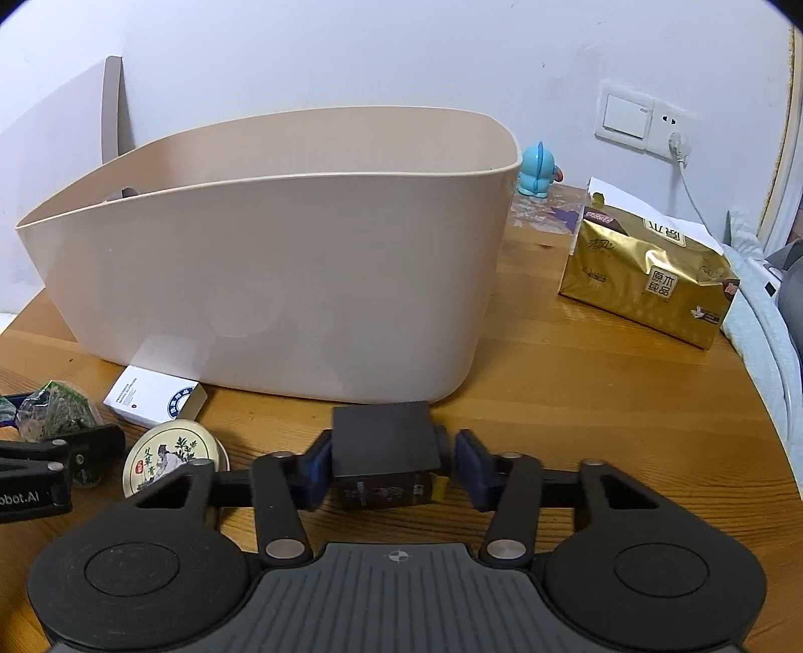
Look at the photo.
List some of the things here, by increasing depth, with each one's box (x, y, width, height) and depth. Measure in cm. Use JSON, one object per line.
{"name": "large beige plastic bin", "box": [17, 107, 504, 295], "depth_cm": 11.4}
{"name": "small white box", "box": [103, 366, 104, 62], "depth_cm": 17.0}
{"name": "gold tissue pack", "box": [560, 178, 179, 171], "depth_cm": 21.2}
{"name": "white power plug", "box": [668, 132, 24, 36], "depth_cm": 38.1}
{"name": "white wall switch", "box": [595, 82, 59, 69], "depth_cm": 38.7}
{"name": "blue toy figurine", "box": [518, 142, 45, 56], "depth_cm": 39.8}

